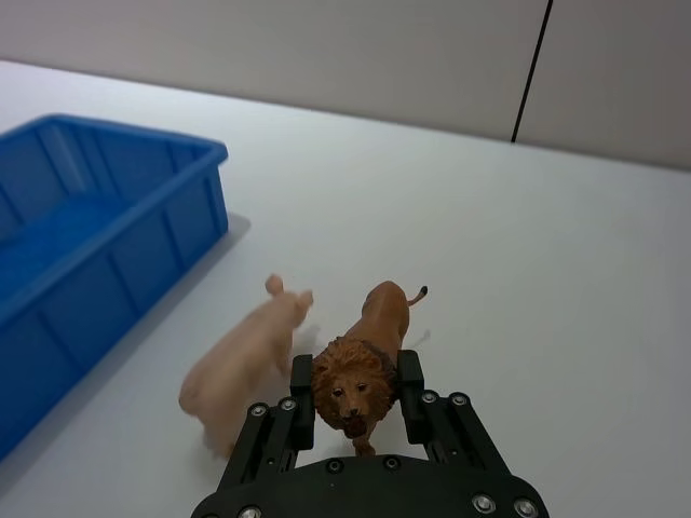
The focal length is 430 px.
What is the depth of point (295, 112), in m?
0.524
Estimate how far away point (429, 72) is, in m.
0.462
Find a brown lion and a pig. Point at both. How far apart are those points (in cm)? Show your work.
Brown lion: at (380, 314), depth ~ 18.2 cm
Pig: at (242, 360), depth ~ 19.9 cm
Difference in the image plane ~ 6.8 cm
Depth difference = 19.9 - 18.2 = 1.7 cm
Distance = sqrt(difference in the image plane**2 + depth difference**2) = sqrt(6.8**2 + 1.7**2) = 7.0 cm
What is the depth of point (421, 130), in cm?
48.8
